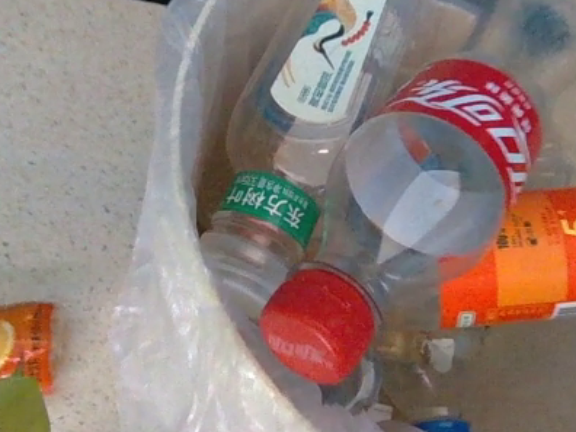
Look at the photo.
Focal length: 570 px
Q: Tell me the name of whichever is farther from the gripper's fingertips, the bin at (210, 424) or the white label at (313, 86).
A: The white label
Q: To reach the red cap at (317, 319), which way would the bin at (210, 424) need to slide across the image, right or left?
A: Right
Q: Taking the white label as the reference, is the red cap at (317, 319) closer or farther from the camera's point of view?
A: Closer
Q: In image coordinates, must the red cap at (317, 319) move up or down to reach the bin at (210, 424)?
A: Down
